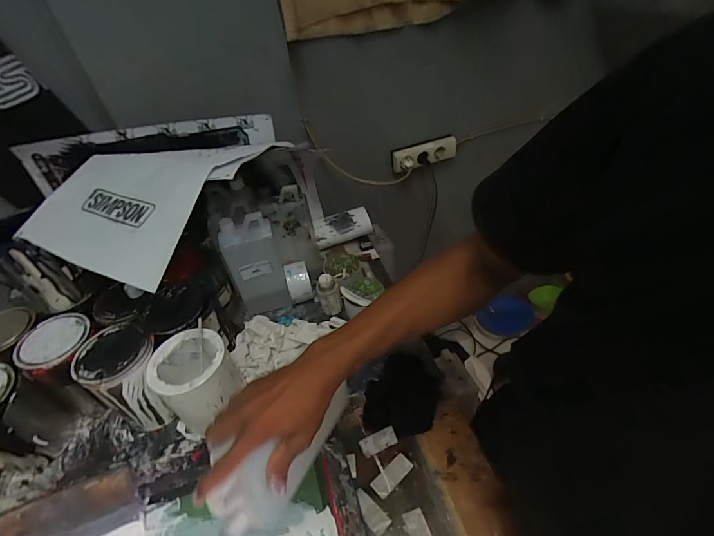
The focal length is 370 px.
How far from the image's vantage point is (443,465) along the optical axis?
53.6 cm

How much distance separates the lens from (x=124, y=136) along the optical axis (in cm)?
67.7

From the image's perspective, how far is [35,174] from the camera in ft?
2.18

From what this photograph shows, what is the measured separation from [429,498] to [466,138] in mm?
908

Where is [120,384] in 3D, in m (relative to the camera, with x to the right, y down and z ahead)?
(-0.337, 0.166, 0.532)

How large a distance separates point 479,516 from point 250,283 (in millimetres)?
522

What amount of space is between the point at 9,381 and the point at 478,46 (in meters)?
1.16

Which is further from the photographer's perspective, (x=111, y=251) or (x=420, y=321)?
(x=111, y=251)

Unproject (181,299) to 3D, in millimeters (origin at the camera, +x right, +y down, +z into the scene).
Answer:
(-291, 52, 621)

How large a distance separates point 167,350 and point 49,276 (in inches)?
8.81

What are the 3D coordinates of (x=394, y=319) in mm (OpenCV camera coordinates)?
(42, 56, 410)

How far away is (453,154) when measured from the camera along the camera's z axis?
107.0cm

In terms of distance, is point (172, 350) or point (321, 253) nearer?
point (172, 350)

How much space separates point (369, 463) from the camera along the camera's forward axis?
0.55 m

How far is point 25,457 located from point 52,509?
12.6 cm

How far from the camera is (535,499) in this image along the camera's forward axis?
49.0cm

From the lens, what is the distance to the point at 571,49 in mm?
1086

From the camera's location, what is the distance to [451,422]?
573 mm

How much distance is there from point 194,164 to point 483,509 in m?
0.63

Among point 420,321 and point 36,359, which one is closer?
point 420,321

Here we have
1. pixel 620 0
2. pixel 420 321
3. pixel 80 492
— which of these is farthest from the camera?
pixel 620 0

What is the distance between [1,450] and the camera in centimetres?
53.2

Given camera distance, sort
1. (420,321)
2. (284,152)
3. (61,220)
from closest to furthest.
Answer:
1. (420,321)
2. (61,220)
3. (284,152)
